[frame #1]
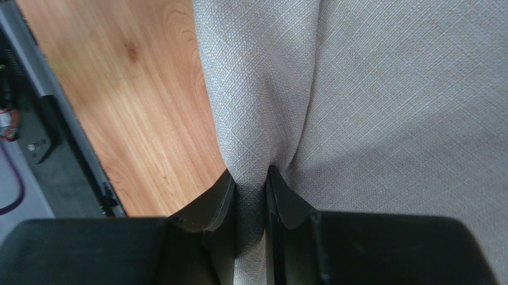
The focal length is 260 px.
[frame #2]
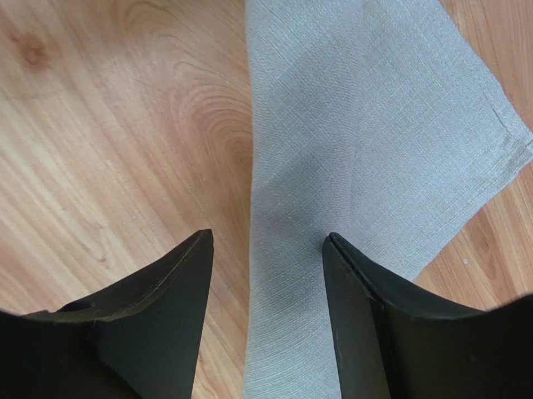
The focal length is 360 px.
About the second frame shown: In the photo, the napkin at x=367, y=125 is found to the right of the gripper.
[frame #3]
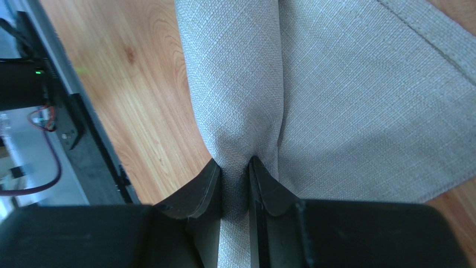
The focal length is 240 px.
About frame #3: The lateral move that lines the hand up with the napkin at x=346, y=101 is 6 centimeters right.
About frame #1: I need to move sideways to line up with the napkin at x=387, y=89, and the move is 6 centimeters right.
